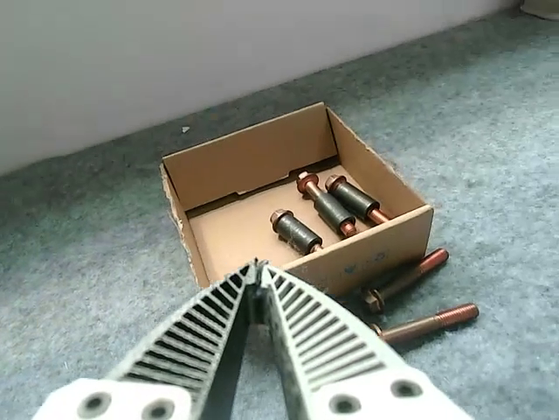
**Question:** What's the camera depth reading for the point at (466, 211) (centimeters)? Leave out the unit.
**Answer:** 30.7

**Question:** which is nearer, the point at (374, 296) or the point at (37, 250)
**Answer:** point at (374, 296)

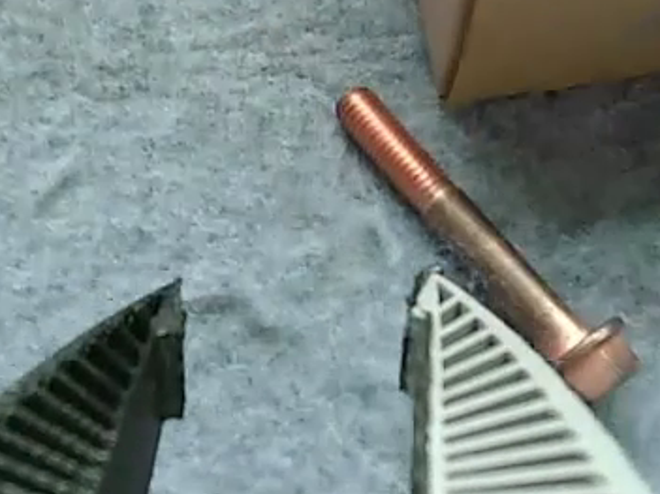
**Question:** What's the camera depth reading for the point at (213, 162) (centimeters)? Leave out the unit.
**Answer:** 18.2

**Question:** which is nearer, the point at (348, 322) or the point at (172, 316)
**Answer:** point at (172, 316)

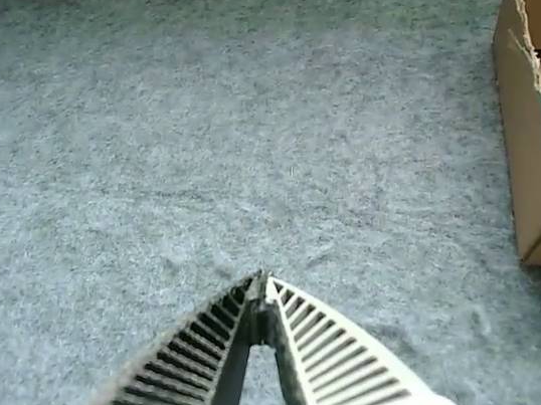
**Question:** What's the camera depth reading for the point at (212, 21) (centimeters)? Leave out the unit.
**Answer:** 32.4

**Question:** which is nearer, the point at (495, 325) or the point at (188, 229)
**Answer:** point at (495, 325)

